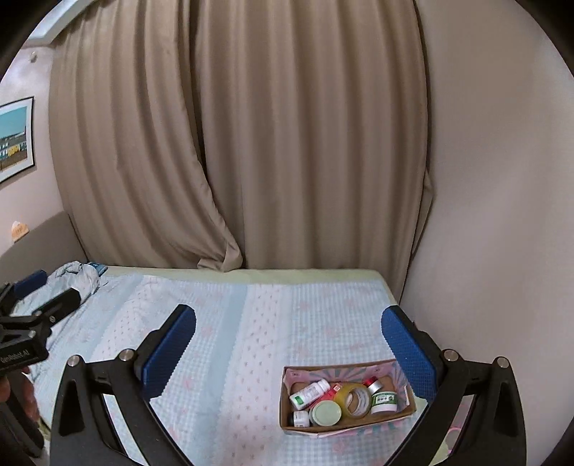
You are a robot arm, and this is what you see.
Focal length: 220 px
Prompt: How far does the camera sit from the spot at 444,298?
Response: About 647 mm

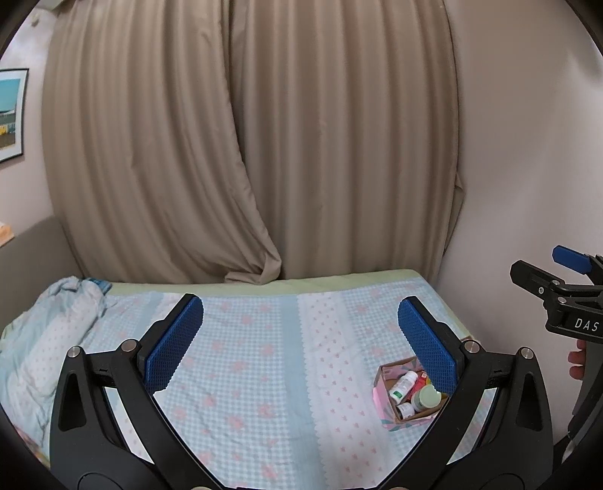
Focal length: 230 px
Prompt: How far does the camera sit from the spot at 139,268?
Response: About 946 mm

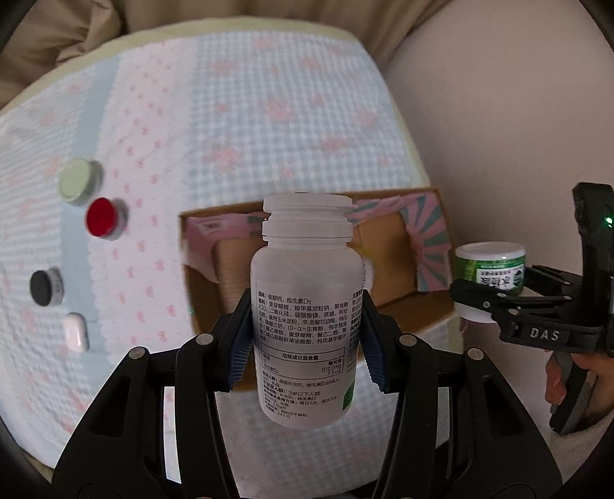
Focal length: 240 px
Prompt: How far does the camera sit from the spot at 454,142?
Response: About 460 mm

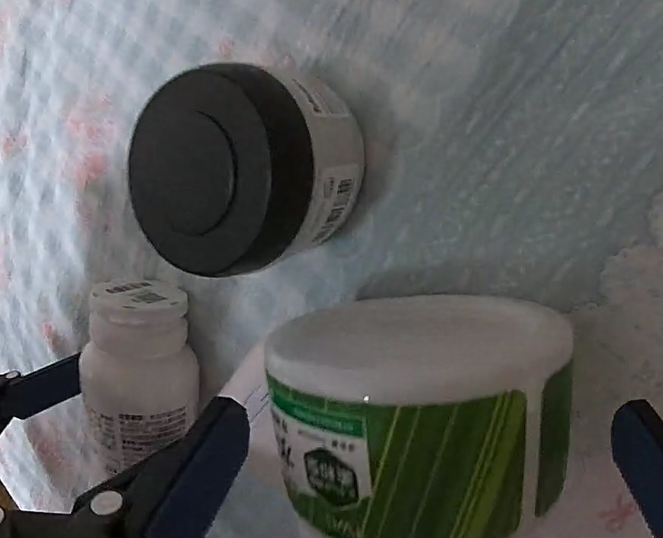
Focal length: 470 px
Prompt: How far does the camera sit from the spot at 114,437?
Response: About 149 mm

